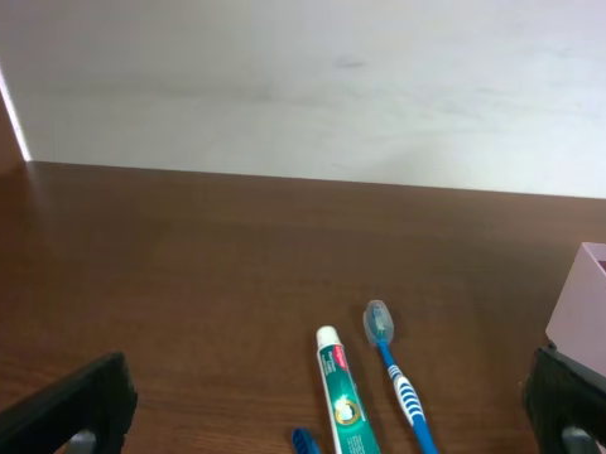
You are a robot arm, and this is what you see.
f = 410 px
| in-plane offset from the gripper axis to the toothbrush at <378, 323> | right 3.7 cm / down 14.1 cm |
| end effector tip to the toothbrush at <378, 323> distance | 24.1 cm |
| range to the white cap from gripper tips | 22.0 cm |
